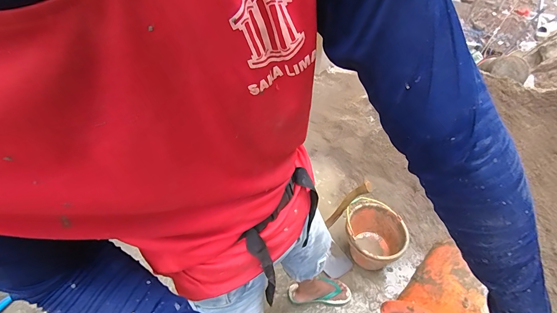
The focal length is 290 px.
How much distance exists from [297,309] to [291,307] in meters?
0.025

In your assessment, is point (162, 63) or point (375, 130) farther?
point (375, 130)

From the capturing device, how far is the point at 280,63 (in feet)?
0.824

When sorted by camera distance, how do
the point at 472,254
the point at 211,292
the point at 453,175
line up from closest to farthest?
the point at 453,175 → the point at 472,254 → the point at 211,292

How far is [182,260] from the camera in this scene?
15.27 inches

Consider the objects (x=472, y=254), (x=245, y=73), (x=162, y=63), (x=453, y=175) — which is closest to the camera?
(x=162, y=63)

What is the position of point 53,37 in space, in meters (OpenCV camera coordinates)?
(-0.123, -0.065, 0.165)

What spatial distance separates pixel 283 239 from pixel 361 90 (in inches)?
78.98

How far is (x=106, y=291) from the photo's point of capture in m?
0.339

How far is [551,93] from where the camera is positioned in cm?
140.9

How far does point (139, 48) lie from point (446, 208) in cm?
31.2

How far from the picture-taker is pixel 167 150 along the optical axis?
250mm

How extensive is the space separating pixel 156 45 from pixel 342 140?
1.837 metres

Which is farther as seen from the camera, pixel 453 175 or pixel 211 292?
pixel 211 292

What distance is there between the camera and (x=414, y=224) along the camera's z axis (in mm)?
1511

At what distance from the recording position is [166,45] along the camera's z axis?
0.649 ft

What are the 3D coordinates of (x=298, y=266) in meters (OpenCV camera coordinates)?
(0.058, 0.314, 0.840)

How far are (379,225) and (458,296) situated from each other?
0.929 m

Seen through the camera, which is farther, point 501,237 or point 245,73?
point 501,237

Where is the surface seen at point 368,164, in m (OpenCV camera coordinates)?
(0.564, 0.048, 1.805)

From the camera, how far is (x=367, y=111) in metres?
2.131

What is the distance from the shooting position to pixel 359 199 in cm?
139.7

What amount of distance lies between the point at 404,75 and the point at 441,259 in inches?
19.31
